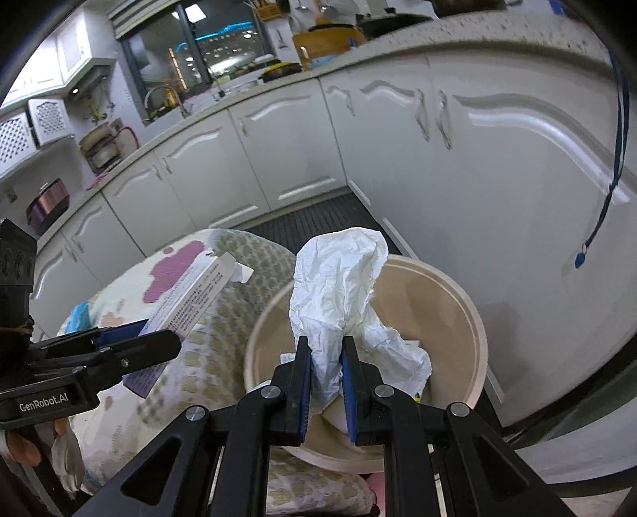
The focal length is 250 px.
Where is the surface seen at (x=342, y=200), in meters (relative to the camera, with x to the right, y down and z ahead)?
(0.122, -0.461, 1.314)

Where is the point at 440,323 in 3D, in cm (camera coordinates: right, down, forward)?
(15.9, 5.4, 29.8)

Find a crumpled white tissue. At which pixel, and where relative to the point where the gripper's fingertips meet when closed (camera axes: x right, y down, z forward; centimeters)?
(339,278), offset (0.8, -3.9, -0.5)

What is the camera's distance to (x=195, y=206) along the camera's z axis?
1.218 meters

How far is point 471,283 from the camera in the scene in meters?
0.443

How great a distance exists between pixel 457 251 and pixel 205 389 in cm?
50.5

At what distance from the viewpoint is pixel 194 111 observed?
3.757 feet

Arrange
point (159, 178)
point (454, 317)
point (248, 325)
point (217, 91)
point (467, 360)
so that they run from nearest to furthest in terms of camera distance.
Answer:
point (467, 360), point (454, 317), point (248, 325), point (159, 178), point (217, 91)

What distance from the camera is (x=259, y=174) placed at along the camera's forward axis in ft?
3.895

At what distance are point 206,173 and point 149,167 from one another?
344 millimetres

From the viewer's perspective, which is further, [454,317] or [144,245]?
[144,245]

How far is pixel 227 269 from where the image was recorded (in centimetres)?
16.3

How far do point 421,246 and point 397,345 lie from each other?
23.32 inches

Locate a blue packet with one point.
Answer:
(78, 316)

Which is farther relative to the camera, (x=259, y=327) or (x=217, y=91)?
(x=217, y=91)

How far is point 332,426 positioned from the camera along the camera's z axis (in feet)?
1.247

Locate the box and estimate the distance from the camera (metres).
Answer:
(187, 298), 0.140 metres

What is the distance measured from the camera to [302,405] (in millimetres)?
75

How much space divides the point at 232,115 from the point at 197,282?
1178mm

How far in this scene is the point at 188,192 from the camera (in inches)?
45.09

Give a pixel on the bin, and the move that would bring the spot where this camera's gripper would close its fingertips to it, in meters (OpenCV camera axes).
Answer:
[458, 294], offset (0.155, -0.023, 0.119)
